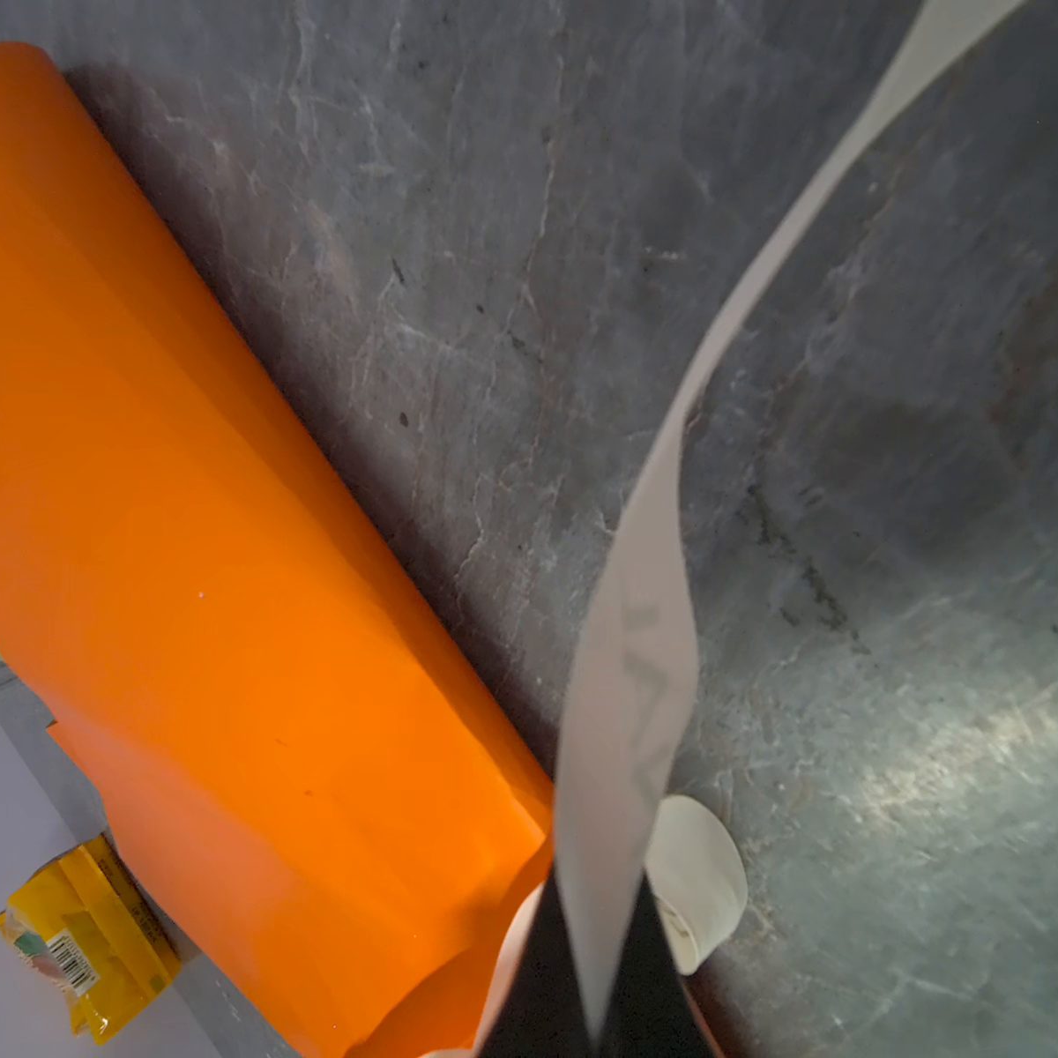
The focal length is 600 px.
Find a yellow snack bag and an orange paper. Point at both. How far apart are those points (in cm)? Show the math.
Yellow snack bag: at (76, 920), depth: about 46.9 cm
Orange paper: at (305, 758), depth: about 17.0 cm
Offset in the image plane: about 40.4 cm
Depth offset = 46.9 - 17.0 = 29.9 cm
Straight-line distance = sqrt(offset in the image plane^2 + depth offset^2) = sqrt(40.4^2 + 29.9^2) = 50.3 cm
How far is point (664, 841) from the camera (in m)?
0.145
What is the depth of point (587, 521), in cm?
13.2
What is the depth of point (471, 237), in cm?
12.5
